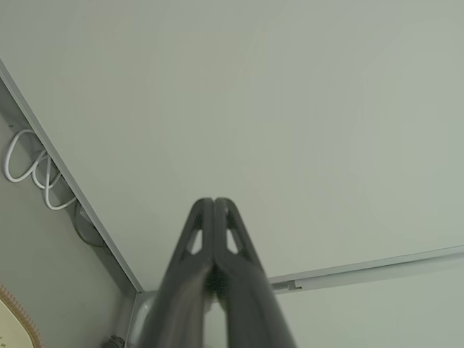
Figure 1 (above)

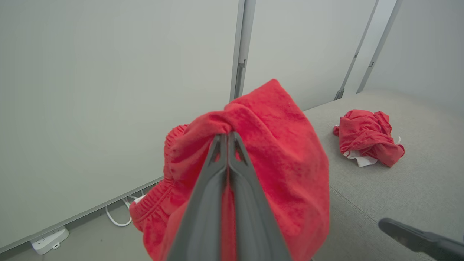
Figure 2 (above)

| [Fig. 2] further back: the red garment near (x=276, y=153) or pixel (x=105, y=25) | pixel (x=105, y=25) |
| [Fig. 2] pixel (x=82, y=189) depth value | 54.6 centimetres |
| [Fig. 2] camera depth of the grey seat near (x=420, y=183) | 40.7 centimetres |
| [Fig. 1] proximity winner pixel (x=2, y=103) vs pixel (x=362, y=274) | pixel (x=2, y=103) |
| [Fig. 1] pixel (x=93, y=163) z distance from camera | 72.3 centimetres |
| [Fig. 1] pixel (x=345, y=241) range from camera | 83.1 centimetres |
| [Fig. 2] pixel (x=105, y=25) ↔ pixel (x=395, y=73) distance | 147.4 centimetres |
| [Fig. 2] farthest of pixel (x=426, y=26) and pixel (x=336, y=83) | pixel (x=336, y=83) |
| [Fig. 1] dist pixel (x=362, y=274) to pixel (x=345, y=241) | 14.1 centimetres |
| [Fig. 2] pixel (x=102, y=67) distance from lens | 43.2 centimetres |
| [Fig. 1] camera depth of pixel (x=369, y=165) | 71.6 centimetres |
